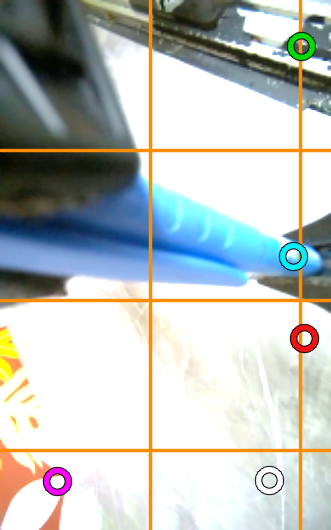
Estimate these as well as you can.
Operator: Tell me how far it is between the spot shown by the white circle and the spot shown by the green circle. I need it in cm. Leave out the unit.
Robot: 50.9
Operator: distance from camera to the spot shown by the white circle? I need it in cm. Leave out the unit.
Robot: 21.7
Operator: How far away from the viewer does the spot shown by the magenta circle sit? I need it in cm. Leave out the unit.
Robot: 37.4
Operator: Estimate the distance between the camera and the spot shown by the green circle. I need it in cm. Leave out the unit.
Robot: 21.8
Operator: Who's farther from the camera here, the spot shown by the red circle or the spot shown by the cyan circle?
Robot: spot shown by the red circle
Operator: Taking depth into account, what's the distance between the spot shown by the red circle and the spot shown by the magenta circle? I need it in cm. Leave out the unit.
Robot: 52.4
